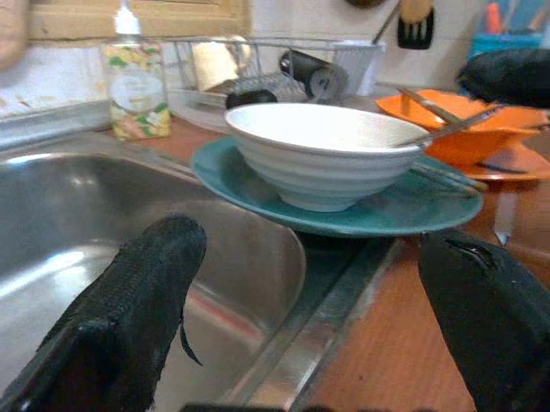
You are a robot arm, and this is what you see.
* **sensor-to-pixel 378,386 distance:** 159 millimeters
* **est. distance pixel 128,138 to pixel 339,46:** 406 millimeters
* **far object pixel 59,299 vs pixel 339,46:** pixel 339,46
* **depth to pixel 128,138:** 467 millimeters
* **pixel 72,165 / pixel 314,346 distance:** 371 millimeters
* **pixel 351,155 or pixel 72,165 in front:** pixel 351,155
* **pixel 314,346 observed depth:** 174 millimeters
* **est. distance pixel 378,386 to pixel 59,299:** 394 millimeters
